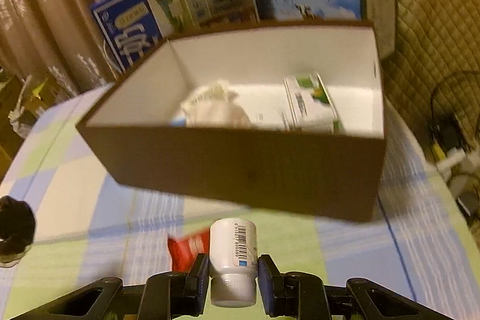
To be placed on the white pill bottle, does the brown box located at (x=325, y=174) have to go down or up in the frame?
down
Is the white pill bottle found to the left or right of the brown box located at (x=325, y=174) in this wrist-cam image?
left
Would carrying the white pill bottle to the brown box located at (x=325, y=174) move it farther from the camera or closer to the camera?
farther
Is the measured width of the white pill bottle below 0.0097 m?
no
